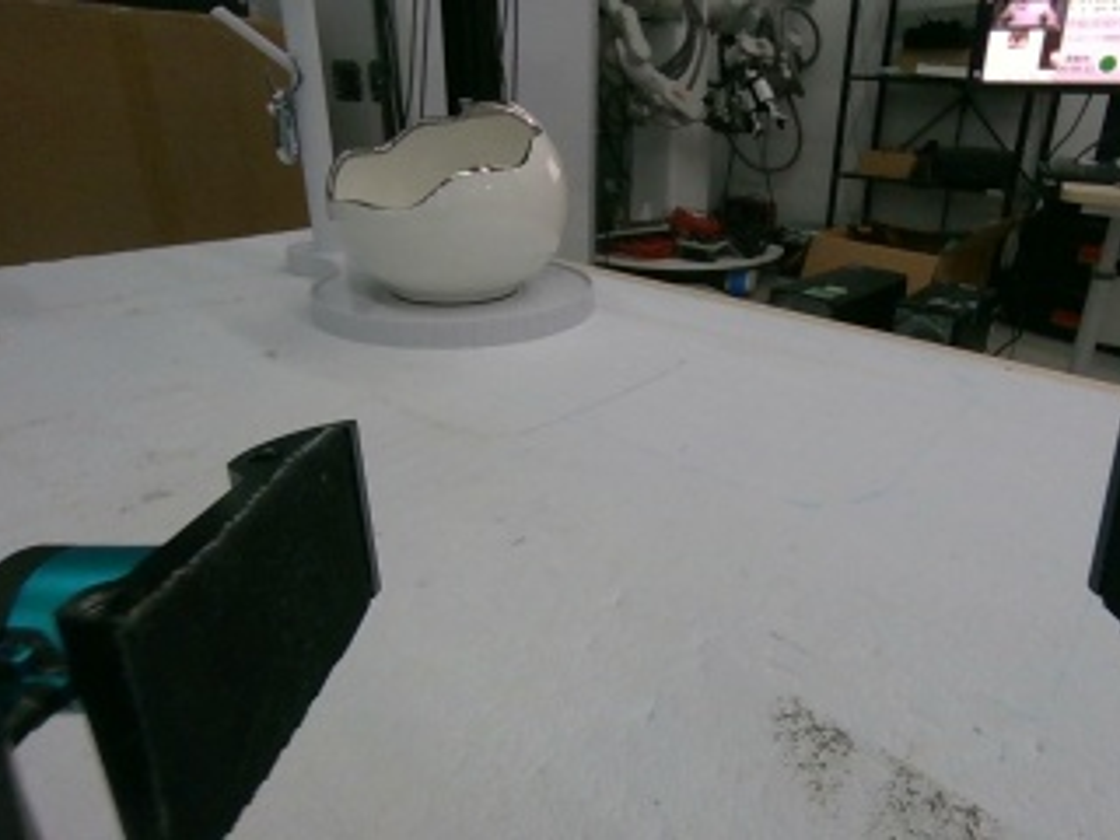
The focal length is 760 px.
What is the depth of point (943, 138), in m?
3.105
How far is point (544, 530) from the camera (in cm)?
24.2
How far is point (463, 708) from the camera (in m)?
0.173
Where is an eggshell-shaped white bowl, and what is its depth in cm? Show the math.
Pixel: (446, 201)
Edges: (343, 250), (562, 177)
Size in the image = sqrt((562 - 343)^2 + (250 - 177)^2) = 231 px
Actual size ≈ 12.5 cm
Distance = focal length * actual size / size in the image = 760 * 12.5 / 231 = 41.1 cm
